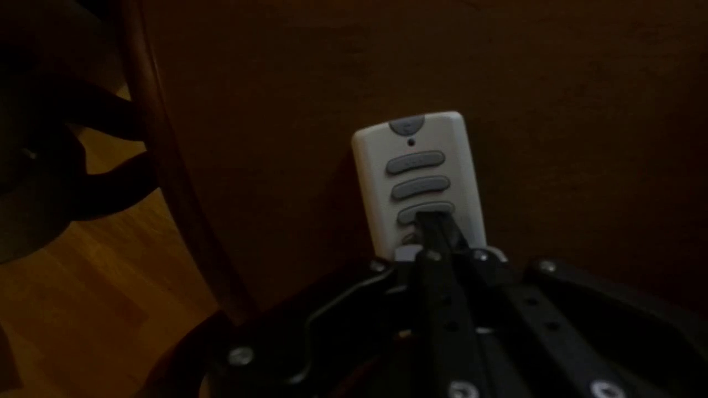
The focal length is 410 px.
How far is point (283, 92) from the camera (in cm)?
19.3
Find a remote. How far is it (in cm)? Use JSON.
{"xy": [418, 175], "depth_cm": 17.6}
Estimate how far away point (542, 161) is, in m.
0.20
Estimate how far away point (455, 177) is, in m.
0.17
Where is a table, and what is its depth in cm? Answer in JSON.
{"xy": [277, 137], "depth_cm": 19.5}
